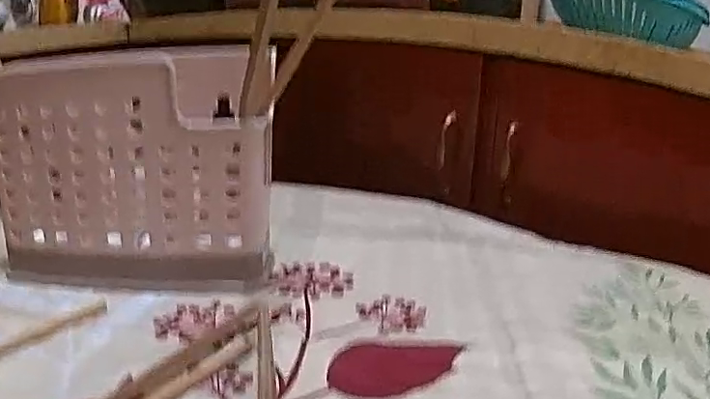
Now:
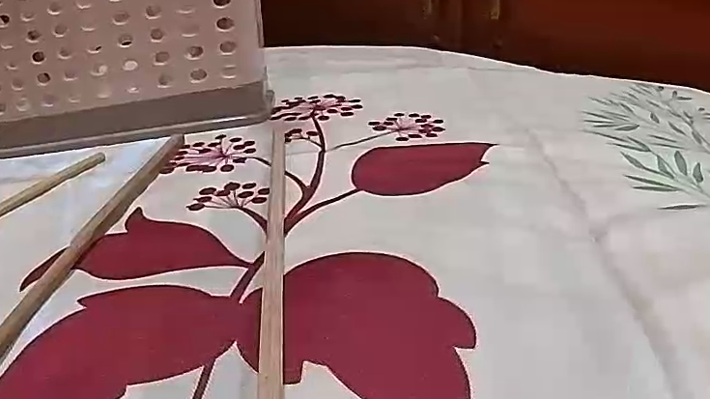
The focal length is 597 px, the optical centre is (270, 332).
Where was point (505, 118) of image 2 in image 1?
[489, 309]
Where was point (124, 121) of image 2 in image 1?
[129, 269]
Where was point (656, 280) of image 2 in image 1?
out of view
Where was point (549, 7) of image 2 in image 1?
[557, 168]
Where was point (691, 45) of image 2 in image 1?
[691, 216]
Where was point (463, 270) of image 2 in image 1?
out of view
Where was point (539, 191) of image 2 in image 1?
out of view
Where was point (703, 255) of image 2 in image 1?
out of view
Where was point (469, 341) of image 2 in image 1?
out of view
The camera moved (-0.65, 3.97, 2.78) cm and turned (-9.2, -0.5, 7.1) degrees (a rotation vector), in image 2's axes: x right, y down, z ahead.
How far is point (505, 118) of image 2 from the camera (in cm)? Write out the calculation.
In image 1: (489, 309)
Lens distortion: too large to triangulate
Depth by eye ≈ 31.4 cm
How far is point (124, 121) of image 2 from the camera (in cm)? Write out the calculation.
In image 1: (129, 269)
Lens distortion: too large to triangulate
Depth by eye ≈ 33.6 cm
